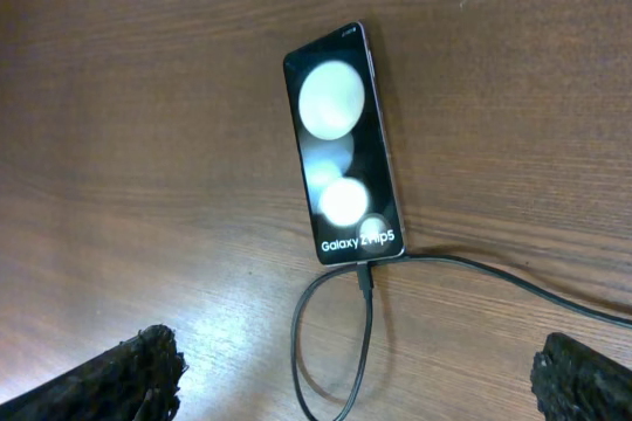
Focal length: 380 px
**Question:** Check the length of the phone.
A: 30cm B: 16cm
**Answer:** B

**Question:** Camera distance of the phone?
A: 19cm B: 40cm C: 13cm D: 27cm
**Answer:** D

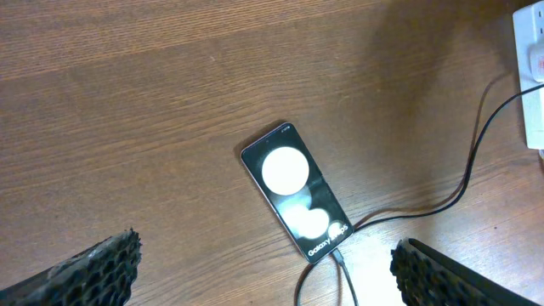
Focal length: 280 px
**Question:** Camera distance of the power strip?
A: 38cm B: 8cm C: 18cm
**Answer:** A

